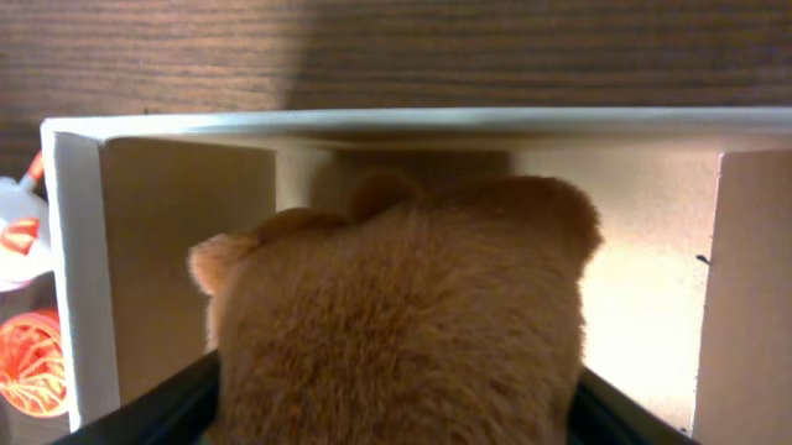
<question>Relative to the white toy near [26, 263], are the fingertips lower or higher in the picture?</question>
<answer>Lower</answer>
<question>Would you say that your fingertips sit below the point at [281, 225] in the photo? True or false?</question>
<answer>True</answer>
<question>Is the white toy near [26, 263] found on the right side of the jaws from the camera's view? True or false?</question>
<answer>False</answer>
